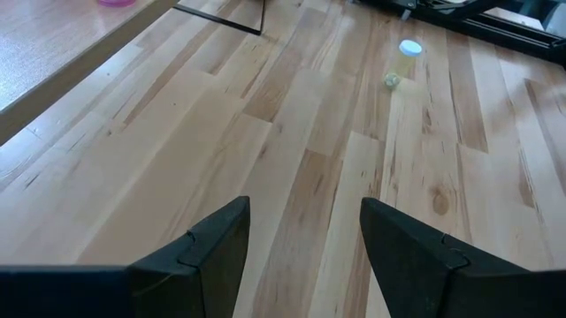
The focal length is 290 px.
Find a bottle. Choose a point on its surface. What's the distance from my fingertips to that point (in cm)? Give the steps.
Where the fingertips would meet: pixel (311, 211), depth ≈ 11.0 cm
Bottle: pixel (409, 48), depth ≈ 35.1 cm
Forward = object depth - fingertip depth = 35.1 - 11.0 = 24.1 cm
Right of the fingertips ≈ 14.4 cm
Down from the fingertips ≈ -15.9 cm
Total distance = √(forward² + right² + down²) = √(24.1² + 14.4² + (-15.9)²) = 32.3 cm
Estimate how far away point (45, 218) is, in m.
0.23
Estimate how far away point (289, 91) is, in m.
0.36
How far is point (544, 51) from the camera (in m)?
0.52
